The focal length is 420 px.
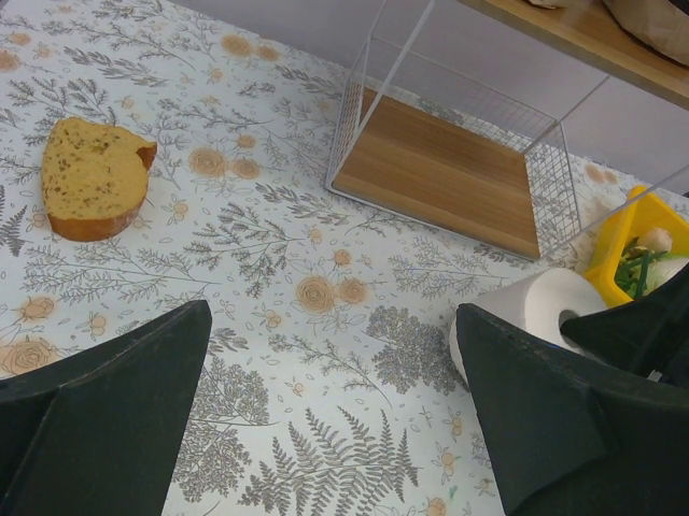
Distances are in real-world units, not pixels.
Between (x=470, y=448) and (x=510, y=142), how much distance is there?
477 millimetres

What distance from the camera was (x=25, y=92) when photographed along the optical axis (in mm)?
409

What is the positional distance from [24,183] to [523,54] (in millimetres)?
629

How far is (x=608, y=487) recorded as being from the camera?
6.8 cm

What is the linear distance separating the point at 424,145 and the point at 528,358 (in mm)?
510

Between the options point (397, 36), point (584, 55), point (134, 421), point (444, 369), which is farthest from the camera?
point (397, 36)

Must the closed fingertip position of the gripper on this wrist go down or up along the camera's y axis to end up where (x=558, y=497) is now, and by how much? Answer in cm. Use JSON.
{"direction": "down", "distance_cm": 2.8}

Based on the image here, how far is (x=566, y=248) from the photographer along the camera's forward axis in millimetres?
596

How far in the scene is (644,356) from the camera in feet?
0.98

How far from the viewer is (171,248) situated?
38.9 centimetres

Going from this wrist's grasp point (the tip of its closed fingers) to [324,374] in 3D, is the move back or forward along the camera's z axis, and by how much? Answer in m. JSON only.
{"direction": "forward", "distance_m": 0.237}

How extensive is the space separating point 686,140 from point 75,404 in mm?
928

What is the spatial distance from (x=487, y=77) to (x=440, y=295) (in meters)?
0.36

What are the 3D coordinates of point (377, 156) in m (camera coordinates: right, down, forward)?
(0.051, -0.131, 0.523)

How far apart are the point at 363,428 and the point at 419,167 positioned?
12.92 inches

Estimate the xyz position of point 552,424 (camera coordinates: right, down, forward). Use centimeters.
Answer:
(4.4, 3.3, 8.4)

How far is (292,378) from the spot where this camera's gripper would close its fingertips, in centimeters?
24.4

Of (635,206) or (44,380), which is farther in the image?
(635,206)

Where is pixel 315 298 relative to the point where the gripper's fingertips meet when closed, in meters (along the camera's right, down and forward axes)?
(-0.019, 0.018, 0.270)

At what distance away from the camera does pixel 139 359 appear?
98 millimetres

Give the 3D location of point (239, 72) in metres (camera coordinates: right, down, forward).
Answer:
(-0.121, -0.237, 0.524)

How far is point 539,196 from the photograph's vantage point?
629 mm

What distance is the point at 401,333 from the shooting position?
435 mm

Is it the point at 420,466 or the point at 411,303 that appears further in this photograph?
the point at 411,303

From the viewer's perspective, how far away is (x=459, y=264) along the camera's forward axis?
0.51 m

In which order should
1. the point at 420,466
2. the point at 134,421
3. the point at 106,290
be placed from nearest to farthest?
the point at 134,421
the point at 106,290
the point at 420,466

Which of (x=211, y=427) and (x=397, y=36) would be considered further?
(x=397, y=36)
